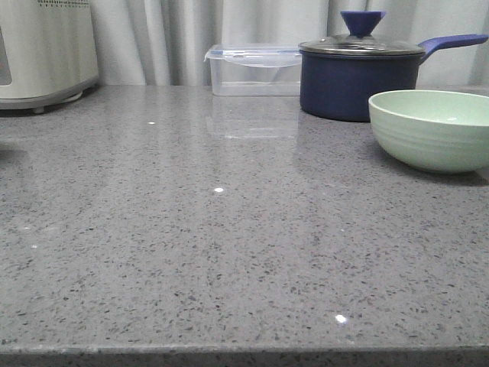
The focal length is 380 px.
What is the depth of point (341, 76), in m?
0.48
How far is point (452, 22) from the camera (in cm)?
73.8
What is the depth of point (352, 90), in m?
0.48
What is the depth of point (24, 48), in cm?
48.8
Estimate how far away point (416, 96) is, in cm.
40.7
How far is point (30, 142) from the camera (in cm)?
52.4
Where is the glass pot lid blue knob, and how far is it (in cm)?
(363, 23), 50.2 cm
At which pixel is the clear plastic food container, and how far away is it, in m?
(223, 57), 0.619 m
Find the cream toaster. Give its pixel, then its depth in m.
(49, 56), 0.519 m
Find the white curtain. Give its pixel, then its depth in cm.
(140, 42), 78.8 cm
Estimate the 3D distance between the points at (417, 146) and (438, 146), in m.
0.02
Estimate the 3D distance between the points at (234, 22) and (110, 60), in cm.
25.2
